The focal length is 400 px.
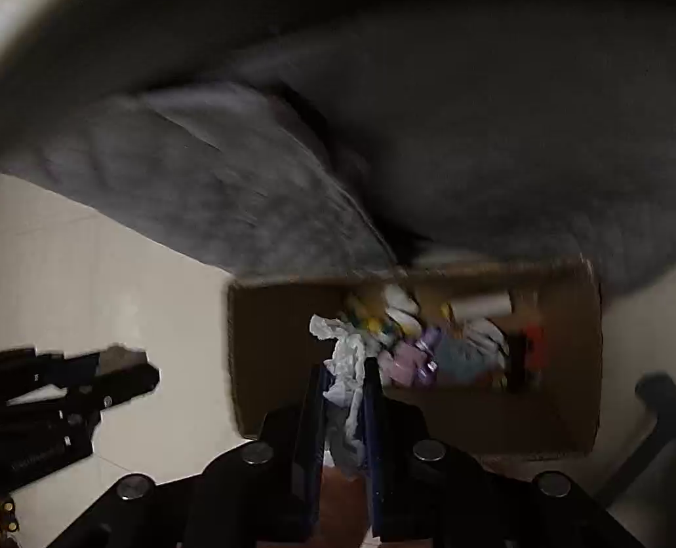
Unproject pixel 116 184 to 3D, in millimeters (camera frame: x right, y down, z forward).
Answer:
(-202, -82, 322)

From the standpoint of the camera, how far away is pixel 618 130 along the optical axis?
168 millimetres

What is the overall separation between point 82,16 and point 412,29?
0.120 meters

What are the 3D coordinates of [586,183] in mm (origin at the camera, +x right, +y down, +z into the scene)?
(181, -67, 250)

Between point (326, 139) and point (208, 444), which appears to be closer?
point (326, 139)

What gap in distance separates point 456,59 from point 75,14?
0.147 metres

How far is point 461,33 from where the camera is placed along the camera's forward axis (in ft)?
0.405

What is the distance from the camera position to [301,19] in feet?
0.394

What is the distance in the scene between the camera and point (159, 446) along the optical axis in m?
0.945

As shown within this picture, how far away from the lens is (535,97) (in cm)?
16.0

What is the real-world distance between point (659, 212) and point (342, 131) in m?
0.252

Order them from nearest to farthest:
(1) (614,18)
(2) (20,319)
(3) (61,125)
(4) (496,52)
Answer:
(1) (614,18) < (4) (496,52) < (3) (61,125) < (2) (20,319)

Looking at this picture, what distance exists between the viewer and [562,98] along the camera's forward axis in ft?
0.508

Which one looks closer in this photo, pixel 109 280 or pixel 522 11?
pixel 522 11

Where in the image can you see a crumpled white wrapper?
[349, 367]

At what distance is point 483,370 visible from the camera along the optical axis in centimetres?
64.9

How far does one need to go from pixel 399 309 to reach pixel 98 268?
92.5cm

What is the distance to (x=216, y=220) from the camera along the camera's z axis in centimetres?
43.9
